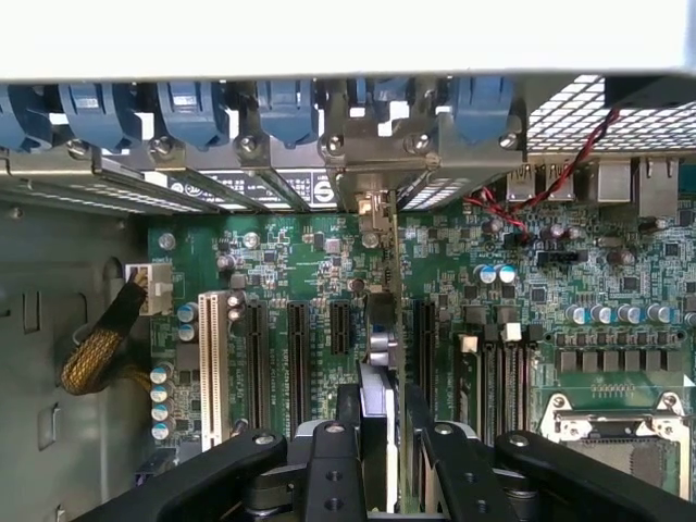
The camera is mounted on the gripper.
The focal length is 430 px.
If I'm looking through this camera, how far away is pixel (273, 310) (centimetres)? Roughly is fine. 21 cm.
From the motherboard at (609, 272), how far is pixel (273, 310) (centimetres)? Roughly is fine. 17 cm.
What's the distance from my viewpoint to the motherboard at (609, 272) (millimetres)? 210 mm.
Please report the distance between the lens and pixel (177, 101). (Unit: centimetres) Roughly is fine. 9 cm.
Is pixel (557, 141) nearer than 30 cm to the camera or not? Yes.
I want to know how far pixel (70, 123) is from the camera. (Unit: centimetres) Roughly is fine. 9 cm.
